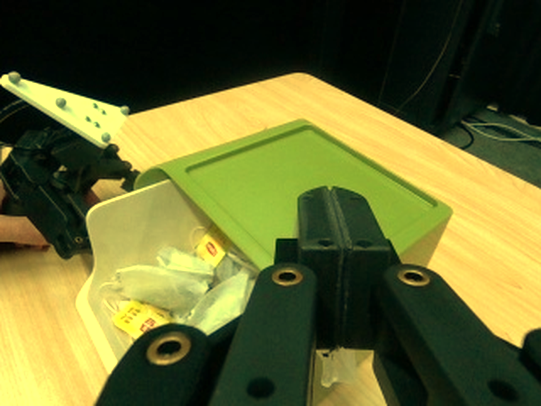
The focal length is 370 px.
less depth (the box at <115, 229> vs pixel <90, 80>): the box at <115, 229>
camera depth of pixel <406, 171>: 46.6cm
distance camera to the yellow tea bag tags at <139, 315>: 24.9cm
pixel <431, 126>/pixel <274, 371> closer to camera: pixel <274, 371>
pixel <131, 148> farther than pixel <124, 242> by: 24.2cm
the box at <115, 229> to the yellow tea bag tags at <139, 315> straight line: 6.1cm
